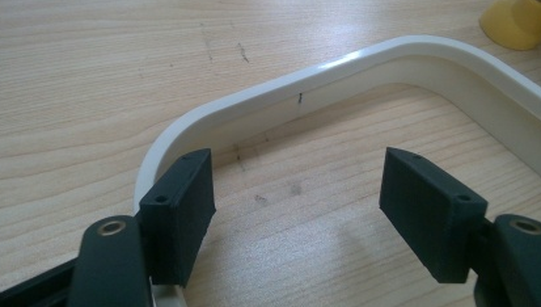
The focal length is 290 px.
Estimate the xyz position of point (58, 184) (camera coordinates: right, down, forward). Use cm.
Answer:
(-9.5, 1.4, 12.6)

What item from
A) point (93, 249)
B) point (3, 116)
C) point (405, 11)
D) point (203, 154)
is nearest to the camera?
point (93, 249)

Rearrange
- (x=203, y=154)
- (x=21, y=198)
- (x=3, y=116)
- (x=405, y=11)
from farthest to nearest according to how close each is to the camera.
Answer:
(x=405, y=11) → (x=3, y=116) → (x=21, y=198) → (x=203, y=154)

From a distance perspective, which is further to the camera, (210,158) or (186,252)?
(210,158)

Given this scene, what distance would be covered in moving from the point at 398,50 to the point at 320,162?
0.071 meters

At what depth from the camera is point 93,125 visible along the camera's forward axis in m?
0.146

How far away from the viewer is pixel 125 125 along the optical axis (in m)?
0.146

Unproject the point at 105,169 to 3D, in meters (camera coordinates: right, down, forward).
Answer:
(-0.077, 0.008, 0.132)

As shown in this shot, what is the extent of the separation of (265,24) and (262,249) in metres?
0.157

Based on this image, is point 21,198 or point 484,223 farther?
point 21,198

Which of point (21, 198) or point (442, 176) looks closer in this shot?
point (442, 176)

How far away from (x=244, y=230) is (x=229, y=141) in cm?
4.5

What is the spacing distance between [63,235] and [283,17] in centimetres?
18.8

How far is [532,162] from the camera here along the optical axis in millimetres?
142

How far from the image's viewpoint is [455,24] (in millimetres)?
215

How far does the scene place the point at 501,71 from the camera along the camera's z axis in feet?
0.441

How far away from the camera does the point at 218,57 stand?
0.180 m

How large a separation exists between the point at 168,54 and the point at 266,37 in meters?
0.066

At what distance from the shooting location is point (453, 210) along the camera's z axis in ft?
0.220

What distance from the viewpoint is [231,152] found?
140 mm

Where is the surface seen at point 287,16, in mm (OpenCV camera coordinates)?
(12, -101, 209)

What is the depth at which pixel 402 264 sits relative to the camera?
0.114 m

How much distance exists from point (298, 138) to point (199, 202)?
7.5 cm
